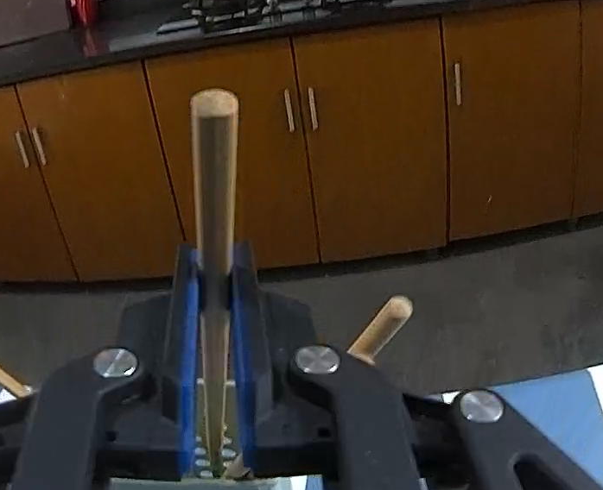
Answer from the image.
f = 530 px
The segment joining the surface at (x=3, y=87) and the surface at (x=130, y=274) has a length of 0.68 meters.
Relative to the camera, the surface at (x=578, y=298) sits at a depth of 1.32 meters.
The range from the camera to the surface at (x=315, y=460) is 0.08 meters.
